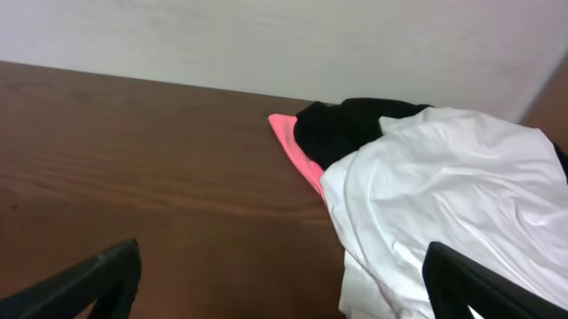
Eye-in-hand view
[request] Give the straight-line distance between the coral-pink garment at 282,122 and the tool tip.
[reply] Roughly 37.5 centimeters.
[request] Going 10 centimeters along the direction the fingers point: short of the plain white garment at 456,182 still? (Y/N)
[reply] Y.
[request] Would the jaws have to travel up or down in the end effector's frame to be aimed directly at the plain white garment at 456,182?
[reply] Down.
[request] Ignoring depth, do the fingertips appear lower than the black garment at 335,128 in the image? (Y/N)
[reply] Y.
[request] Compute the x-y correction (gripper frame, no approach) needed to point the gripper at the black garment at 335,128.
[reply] 8.0 centimeters right and 6.9 centimeters down.
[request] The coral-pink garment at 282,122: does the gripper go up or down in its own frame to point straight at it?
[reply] Down.
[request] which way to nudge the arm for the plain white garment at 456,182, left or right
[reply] Right.
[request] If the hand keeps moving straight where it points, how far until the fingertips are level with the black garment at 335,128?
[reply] Roughly 34.3 centimeters.
